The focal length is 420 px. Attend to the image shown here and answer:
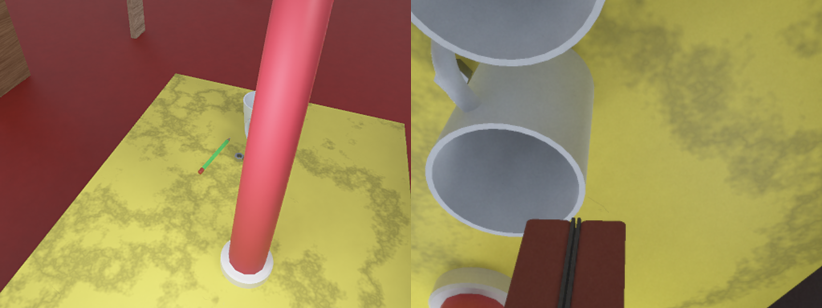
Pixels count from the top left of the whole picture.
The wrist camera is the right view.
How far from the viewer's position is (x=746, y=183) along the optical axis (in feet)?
1.112

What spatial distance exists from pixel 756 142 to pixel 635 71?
0.109m

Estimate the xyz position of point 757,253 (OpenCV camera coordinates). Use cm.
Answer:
(13.3, 9.4, 39.8)

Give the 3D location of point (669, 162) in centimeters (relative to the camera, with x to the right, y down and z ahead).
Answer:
(4.1, 0.7, 32.5)

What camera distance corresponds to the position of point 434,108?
29.4 centimetres

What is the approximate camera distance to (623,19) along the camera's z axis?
25.1cm

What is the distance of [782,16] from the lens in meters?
0.249

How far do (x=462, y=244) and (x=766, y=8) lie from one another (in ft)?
1.050

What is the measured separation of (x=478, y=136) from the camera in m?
0.266

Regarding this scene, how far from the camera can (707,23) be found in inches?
9.94

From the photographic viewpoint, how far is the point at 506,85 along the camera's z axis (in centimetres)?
21.1

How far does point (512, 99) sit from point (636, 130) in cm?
12.2

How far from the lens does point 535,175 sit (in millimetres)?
269
